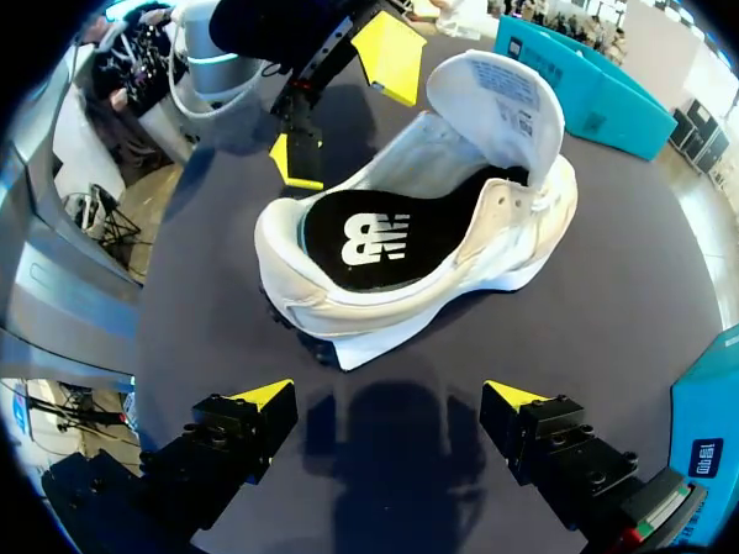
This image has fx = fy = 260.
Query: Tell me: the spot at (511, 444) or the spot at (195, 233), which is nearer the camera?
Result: the spot at (511, 444)
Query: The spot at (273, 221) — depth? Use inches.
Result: 4.2 inches
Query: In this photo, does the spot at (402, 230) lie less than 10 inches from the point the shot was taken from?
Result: yep
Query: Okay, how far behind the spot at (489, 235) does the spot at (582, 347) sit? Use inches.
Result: 2.0 inches
